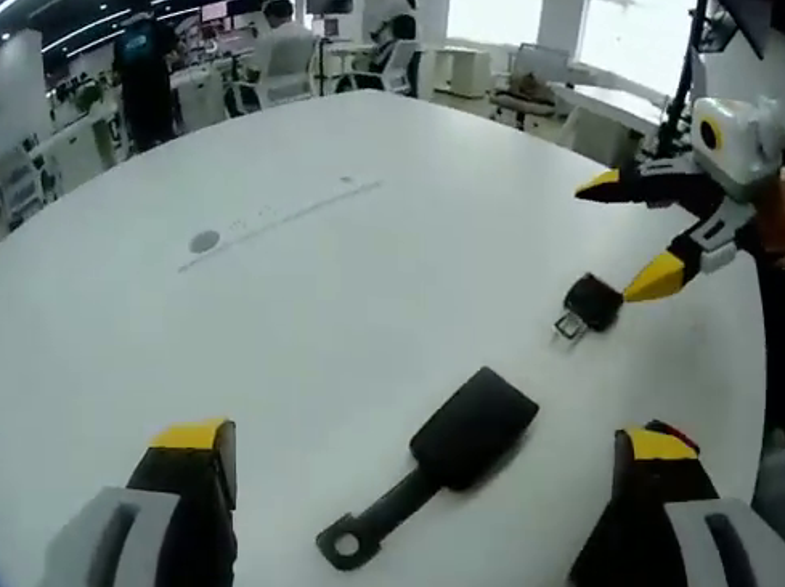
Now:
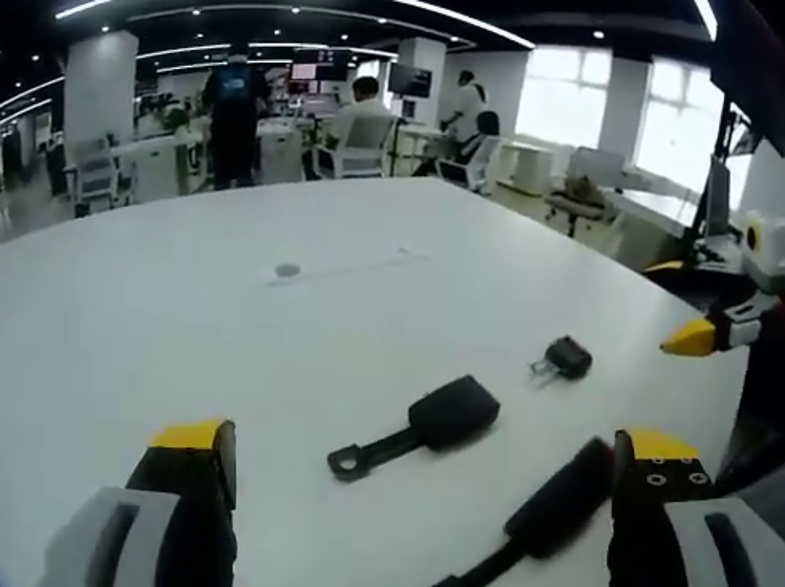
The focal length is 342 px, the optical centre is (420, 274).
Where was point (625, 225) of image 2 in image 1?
[579, 121]
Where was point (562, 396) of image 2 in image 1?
[598, 359]
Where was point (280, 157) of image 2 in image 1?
[201, 104]
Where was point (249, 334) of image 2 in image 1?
[169, 355]
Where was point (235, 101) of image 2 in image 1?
[140, 61]
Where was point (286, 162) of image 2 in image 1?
[208, 107]
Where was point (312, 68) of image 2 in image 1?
[222, 5]
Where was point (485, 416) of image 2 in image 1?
[518, 426]
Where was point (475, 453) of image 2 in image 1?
[514, 477]
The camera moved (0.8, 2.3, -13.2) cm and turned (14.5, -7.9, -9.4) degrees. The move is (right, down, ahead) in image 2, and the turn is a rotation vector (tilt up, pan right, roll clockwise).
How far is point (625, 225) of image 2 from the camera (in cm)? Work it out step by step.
Match in image 1: (579, 121)
Lens distortion: too large to triangulate
Estimated depth ≈ 215.1 cm
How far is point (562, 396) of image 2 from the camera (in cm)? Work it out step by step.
Match in image 1: (598, 359)
Lens distortion: too large to triangulate
Estimated depth ≈ 33.7 cm
